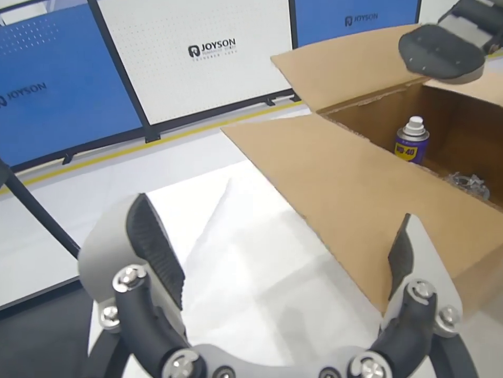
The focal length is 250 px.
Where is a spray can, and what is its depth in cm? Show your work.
Location: (411, 138)
Edges: (396, 134), (428, 142)
Apparent size = √((428 - 396)² + (142 - 134)²) = 33 px
Physical size ≈ 4.4 cm
Distance from the camera = focal length × physical size / apparent size = 250 × 4.4 / 33 = 33.3 cm
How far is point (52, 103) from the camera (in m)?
1.910
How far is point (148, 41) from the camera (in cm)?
192.7
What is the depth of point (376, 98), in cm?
33.7
